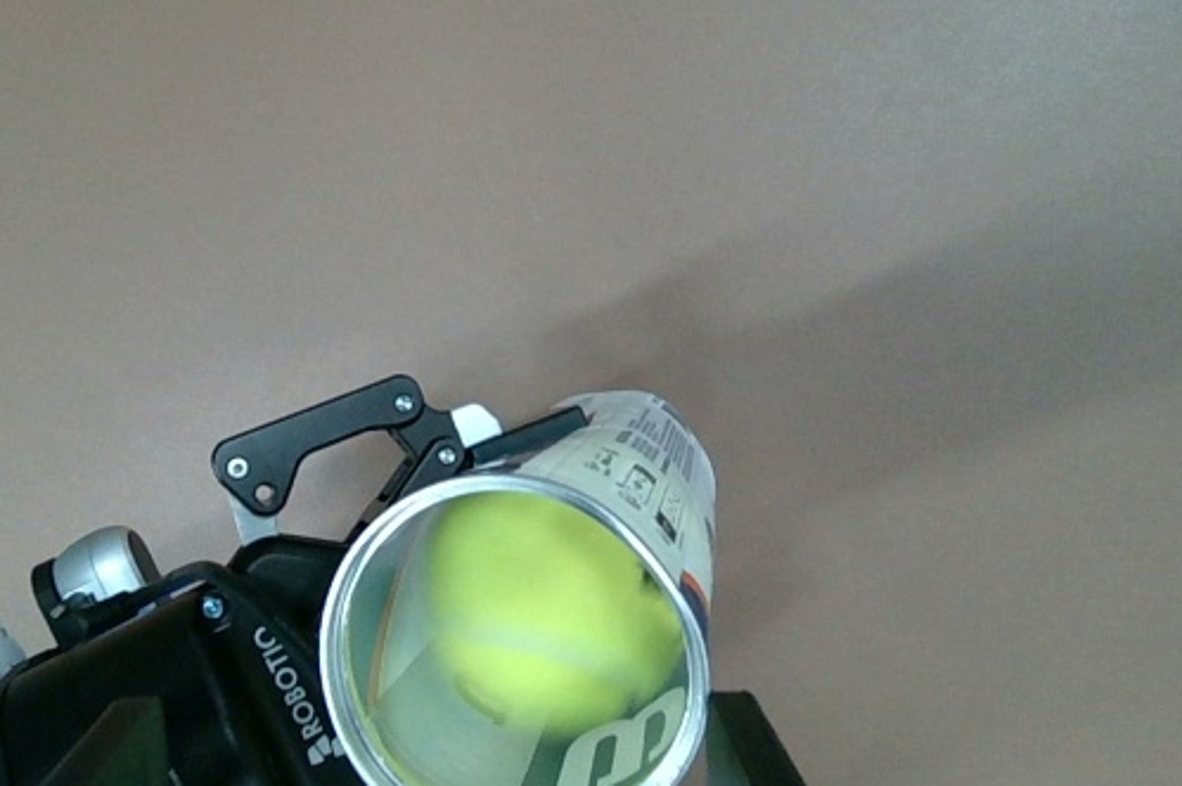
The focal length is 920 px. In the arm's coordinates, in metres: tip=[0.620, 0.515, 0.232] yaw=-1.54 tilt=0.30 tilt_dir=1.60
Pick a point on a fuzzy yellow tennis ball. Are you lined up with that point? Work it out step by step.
Fuzzy yellow tennis ball: pixel (557, 633)
Spot straight below the gripper: (502, 626)
Offset right in the image ≈ 0.012 m
Offset up in the image ≈ 0.000 m
Image right, in the arm's axes = (cos(yaw), sin(yaw)) = (cos(-1.54), sin(-1.54)) = (0.031, -1.000)
Image up, in the arm's axes = (-sin(yaw), cos(yaw)) = (1.000, 0.031)
Move = offset right × image right + offset up × image up = 0.012 × (0.031, -1.000) + 0.000 × (1.000, 0.031) = (0.000, -0.012) m
New position = tip + move = (0.620, 0.515) + (0.000, -0.012) = (0.620, 0.503) m
Distance to move = √(0.000² + (-0.012)²) = 0.012 m
Lined up (within 0.02 m)? 0.012 < 0.02, so yes
